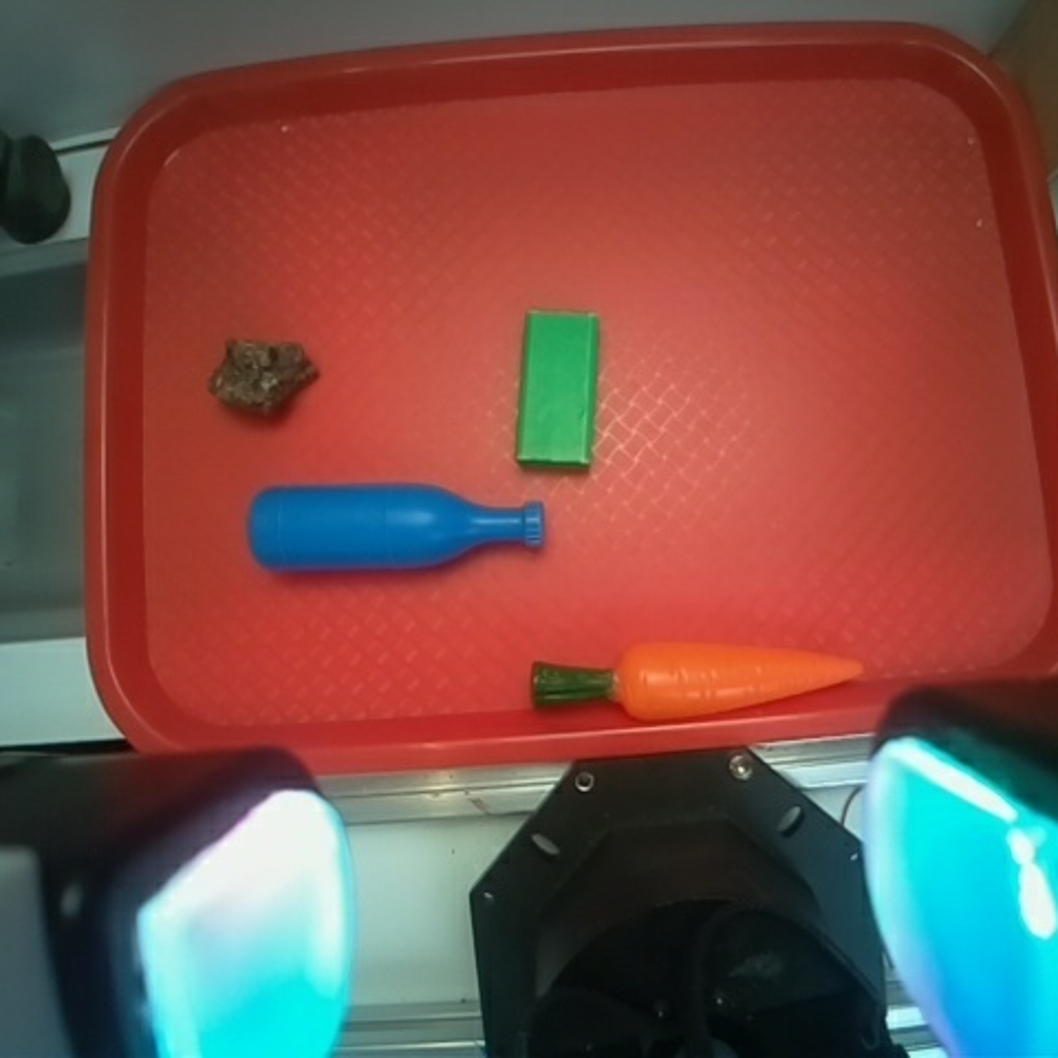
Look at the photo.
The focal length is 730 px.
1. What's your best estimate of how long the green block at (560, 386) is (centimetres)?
About 6.1cm
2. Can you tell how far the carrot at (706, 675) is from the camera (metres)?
About 0.266m
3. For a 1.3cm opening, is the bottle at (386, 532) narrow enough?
Nope
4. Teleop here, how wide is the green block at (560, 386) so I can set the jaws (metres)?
About 0.029m
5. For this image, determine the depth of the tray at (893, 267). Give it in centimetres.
About 29.7cm
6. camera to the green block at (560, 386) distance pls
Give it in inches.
About 10.9in
